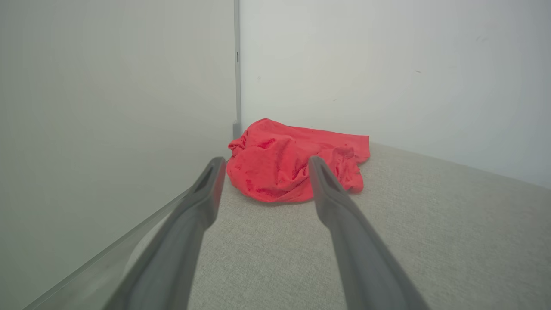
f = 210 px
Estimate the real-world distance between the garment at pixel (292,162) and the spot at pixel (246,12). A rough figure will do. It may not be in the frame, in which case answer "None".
682 millimeters

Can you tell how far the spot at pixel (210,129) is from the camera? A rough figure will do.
836 millimeters

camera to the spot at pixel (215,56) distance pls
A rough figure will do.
741 millimeters

